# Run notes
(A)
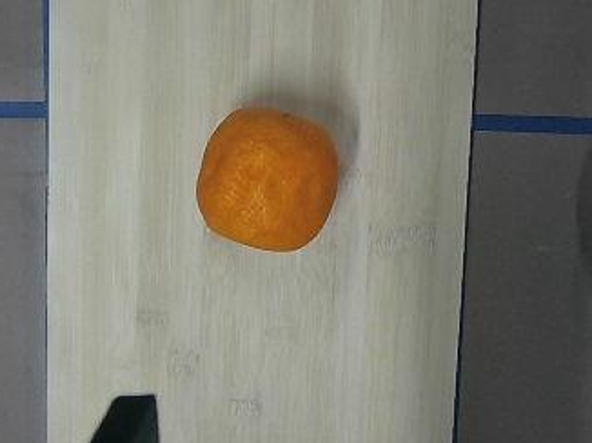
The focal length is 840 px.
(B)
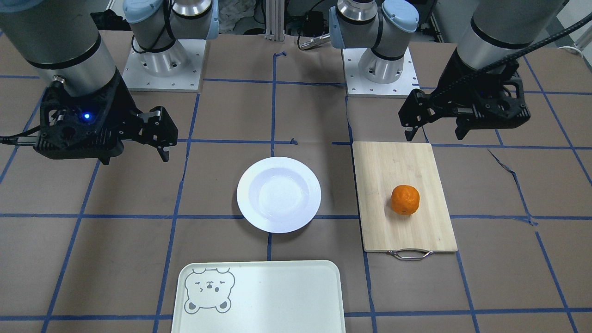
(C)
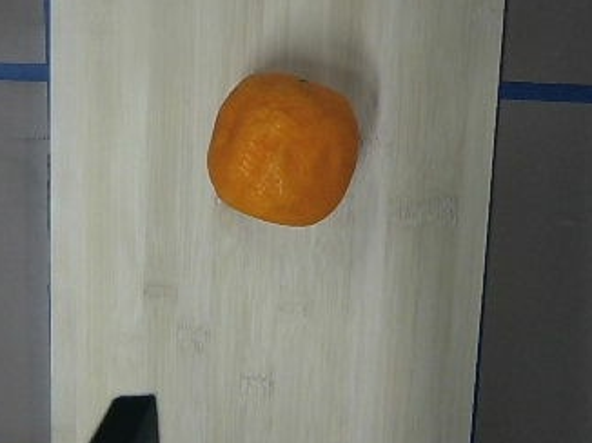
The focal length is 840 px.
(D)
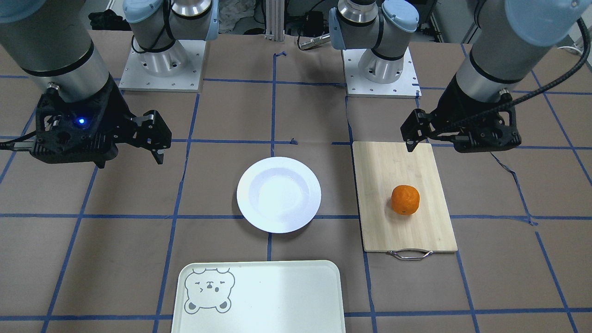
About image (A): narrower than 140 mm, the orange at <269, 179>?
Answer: yep
